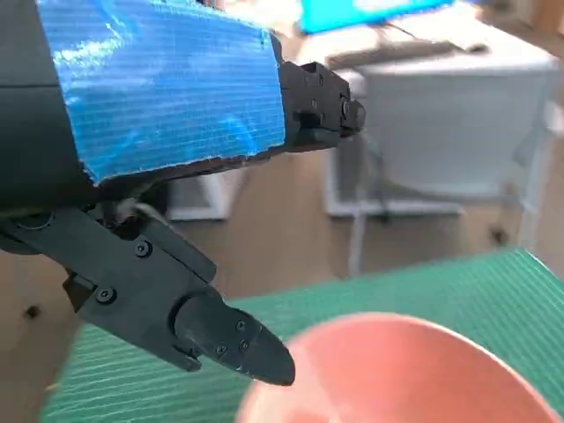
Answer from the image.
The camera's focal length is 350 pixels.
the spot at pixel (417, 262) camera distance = 1.42 meters.
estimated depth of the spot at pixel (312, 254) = 1.55 meters.
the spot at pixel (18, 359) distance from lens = 1.30 meters.
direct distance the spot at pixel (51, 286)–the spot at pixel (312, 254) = 1.23 meters.
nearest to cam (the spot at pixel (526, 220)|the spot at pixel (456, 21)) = The spot at pixel (526, 220).
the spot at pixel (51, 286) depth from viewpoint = 1.60 meters.
